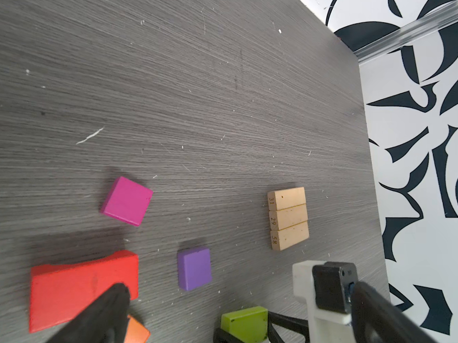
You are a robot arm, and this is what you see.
(1) If the magenta cube at (124, 206) were moved halfway toward the lime green block at (245, 323), would it then be right of the lime green block at (245, 323) in the camera's view?
Solution: no
(2) Were the magenta cube at (124, 206) exchanged with an item placed at the very middle of the picture, in which direction, right or left, would the magenta cube at (124, 206) be carried?
Solution: right
(3) In top-left-origin pixel coordinates, would checking whether the y of the orange block at (138, 333) exceeds the y of the magenta cube at (124, 206) return true?
Solution: yes
(4) Pulled directly away from the camera, would the red block at (65, 286) lead the way ahead of the lime green block at (245, 323)?
Solution: no
(5) If something is placed just right of the red block at (65, 286) in the picture, is it on the side of the red block at (65, 286) that faces the orange block at (138, 333)?
Solution: yes
(6) Pushing the red block at (65, 286) leftward: does that bring it nearer the image centre?
Solution: no
